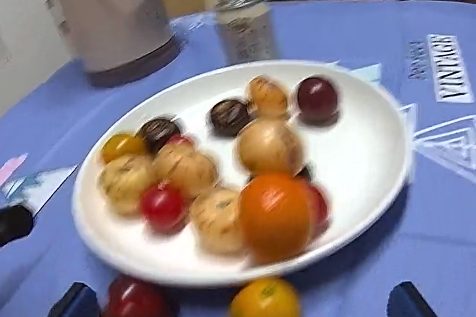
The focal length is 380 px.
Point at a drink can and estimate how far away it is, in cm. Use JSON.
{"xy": [245, 14], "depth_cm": 38.7}
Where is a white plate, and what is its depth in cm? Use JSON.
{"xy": [359, 160], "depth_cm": 27.7}
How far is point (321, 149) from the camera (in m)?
0.300
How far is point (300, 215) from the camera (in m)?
0.184
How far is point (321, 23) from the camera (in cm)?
52.3
